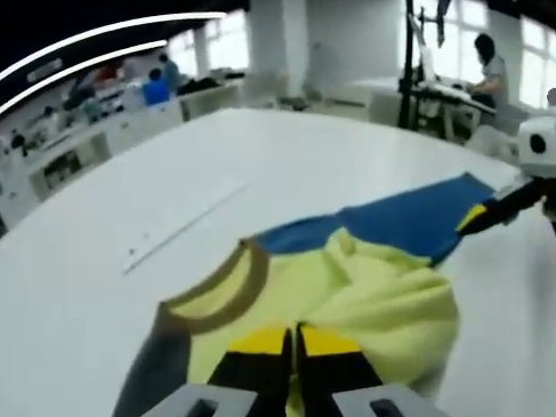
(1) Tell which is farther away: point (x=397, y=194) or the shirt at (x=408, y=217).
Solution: Point (x=397, y=194) is more distant.
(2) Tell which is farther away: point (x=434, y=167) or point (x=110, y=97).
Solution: Point (x=110, y=97) is more distant.
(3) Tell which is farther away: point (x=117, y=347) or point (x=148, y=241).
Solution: Point (x=148, y=241) is more distant.
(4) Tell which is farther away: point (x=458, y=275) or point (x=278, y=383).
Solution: Point (x=458, y=275) is more distant.
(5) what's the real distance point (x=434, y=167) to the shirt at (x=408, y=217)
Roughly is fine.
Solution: Approximately 216 mm.
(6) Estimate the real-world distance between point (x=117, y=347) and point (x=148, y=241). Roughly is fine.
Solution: It's about 159 mm.
